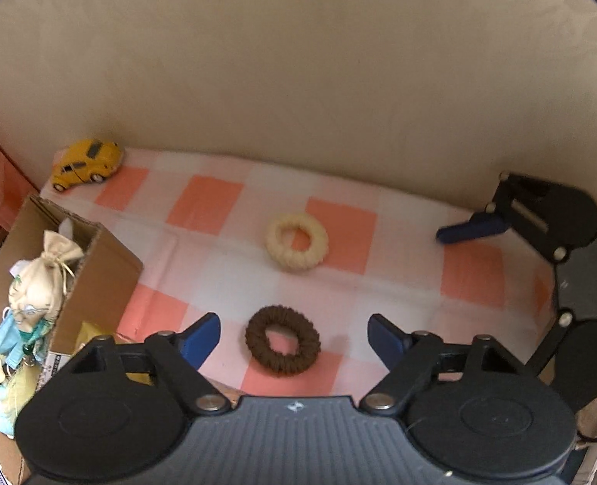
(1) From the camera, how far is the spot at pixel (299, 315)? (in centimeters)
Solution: The depth is 18.2 cm.
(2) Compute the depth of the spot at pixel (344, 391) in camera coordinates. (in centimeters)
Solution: 16.6 cm from the camera.
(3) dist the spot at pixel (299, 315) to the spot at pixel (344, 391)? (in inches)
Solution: Straight line: 2.3 in.
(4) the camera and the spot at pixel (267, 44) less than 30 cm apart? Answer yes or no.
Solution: yes
